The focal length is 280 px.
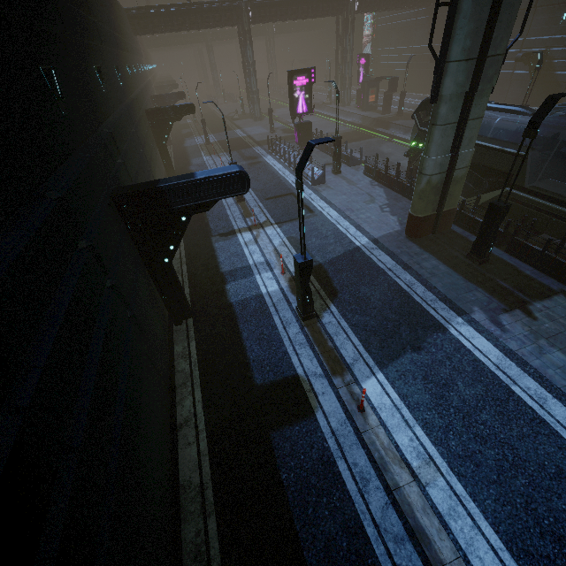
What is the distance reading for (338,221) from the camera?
15234 millimetres

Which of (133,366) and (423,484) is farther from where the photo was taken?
(423,484)

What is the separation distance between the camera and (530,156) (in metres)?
11.3

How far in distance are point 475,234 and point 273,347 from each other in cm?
1077

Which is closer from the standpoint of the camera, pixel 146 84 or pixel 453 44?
pixel 453 44

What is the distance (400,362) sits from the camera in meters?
8.33

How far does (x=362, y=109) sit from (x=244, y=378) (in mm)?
41431

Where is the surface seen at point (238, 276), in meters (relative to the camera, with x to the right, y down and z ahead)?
(-1.94, -0.29, 12.29)

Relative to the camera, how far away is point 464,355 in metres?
8.28

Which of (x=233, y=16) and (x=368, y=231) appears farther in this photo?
(x=233, y=16)

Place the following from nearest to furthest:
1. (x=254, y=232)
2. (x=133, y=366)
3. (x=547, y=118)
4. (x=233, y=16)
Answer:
(x=133, y=366) → (x=254, y=232) → (x=547, y=118) → (x=233, y=16)

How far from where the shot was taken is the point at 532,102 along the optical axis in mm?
31094

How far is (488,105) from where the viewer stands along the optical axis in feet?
43.7

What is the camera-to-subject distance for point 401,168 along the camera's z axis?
23438 millimetres

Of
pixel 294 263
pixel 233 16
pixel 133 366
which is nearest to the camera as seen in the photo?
pixel 133 366

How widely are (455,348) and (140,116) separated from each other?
21252 mm

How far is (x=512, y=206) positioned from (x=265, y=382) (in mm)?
13042

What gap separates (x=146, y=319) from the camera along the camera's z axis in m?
7.29

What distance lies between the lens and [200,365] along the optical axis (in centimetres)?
888

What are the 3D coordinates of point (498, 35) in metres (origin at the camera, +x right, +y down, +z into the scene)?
(6.79, -7.80, 8.93)

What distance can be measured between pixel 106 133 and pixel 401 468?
12223mm

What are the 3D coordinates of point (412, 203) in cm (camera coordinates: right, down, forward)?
(570, -348, 1245)

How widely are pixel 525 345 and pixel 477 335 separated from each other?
1241 millimetres
